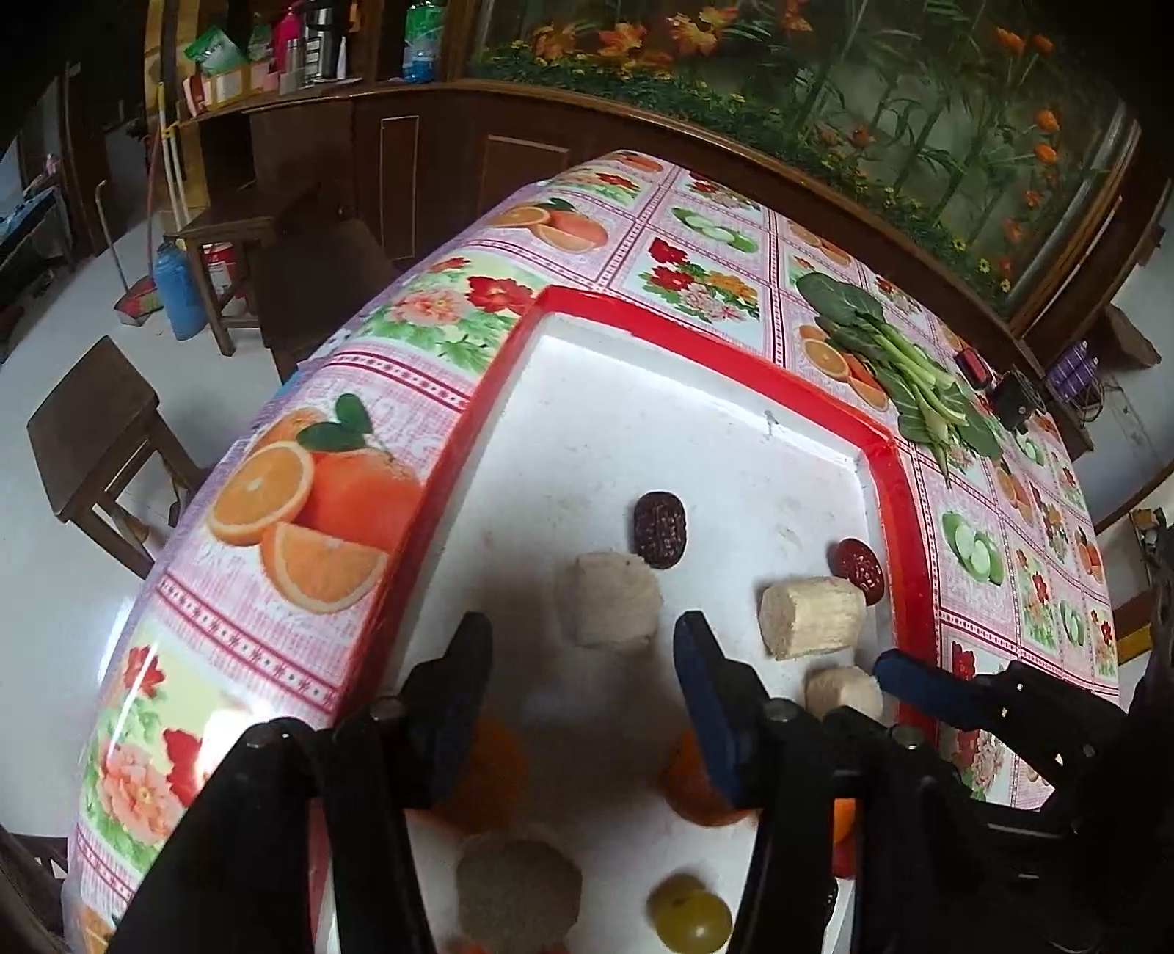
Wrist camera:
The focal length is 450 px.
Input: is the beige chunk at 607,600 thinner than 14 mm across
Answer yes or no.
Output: no
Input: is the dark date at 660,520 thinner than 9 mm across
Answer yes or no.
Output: no
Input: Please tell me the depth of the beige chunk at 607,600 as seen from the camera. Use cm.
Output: 12.6 cm
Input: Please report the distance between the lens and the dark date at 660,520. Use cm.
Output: 15.5 cm
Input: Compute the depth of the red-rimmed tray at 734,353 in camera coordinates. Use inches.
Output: 7.7 in
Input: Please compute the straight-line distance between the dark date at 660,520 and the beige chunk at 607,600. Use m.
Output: 0.041 m
